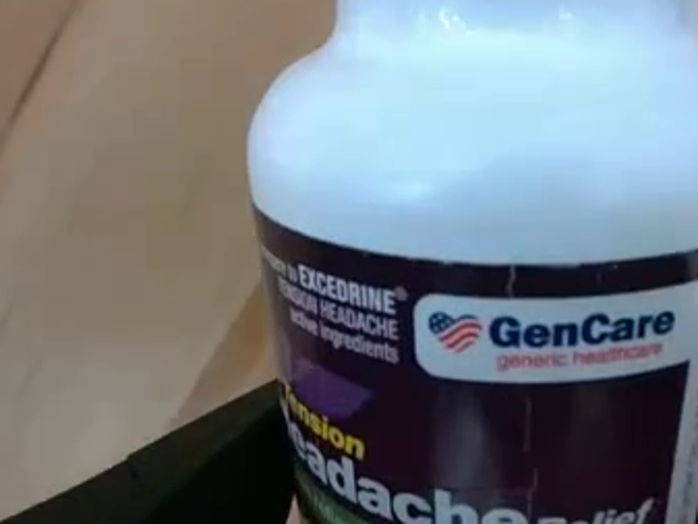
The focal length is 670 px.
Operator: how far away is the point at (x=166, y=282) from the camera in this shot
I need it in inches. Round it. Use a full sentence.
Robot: Relative to the camera, the point at (x=166, y=282) sits at a depth of 4 inches.
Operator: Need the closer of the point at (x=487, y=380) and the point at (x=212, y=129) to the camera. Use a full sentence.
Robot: Between the point at (x=487, y=380) and the point at (x=212, y=129), the one closer to the camera is the point at (x=487, y=380).
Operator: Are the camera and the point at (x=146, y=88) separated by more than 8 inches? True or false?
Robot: False
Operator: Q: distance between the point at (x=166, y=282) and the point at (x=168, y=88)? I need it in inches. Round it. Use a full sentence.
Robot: The direct distance between the point at (x=166, y=282) and the point at (x=168, y=88) works out to 1 inch.
